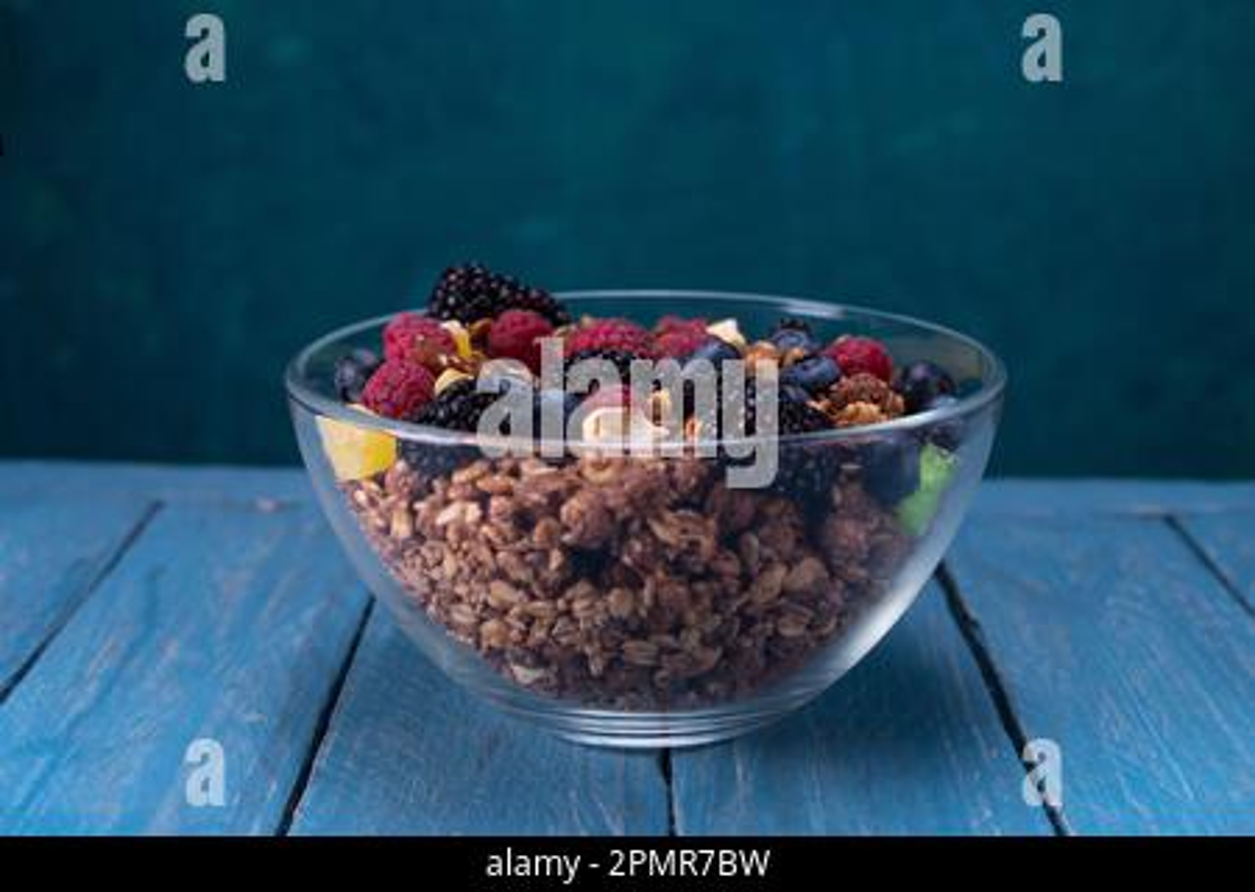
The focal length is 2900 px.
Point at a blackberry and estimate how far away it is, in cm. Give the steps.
Position in the image: (489, 296)
Opposite edges: (433, 291), (570, 313)
Apparent size = √((570 − 433)² + (313 − 291)²) = 139 px
True size ≈ 3.6 cm
Depth = focal length × true size / apparent size = 2900 × 3.6 / 139 = 75.1 cm
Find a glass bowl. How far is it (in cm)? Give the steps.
Position in the image: (656, 542)
Opposite edges: (355, 564), (963, 514)
Apparent size = √((963 − 355)² + (564 − 514)²) = 610 px
True size ≈ 13.8 cm
Depth = focal length × true size / apparent size = 2900 × 13.8 / 610 = 65.6 cm
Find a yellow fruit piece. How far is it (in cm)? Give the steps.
Position in the image: (355, 450)
Opposite edges: (319, 433), (394, 461)
Apparent size = √((394 − 319)² + (461 − 433)²) = 80 px
True size ≈ 1.9 cm
Depth = focal length × true size / apparent size = 2900 × 1.9 / 80 = 68.9 cm
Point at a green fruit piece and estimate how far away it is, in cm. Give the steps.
Position in the image: (927, 489)
Opposite edges: (910, 533), (944, 450)
Apparent size = √((944 − 910)² + (533 − 450)²) = 90 px
True size ≈ 2.1 cm
Depth = focal length × true size / apparent size = 2900 × 2.1 / 90 = 67.7 cm
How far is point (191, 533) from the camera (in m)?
0.847
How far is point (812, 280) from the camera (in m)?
0.951
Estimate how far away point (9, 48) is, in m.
0.939
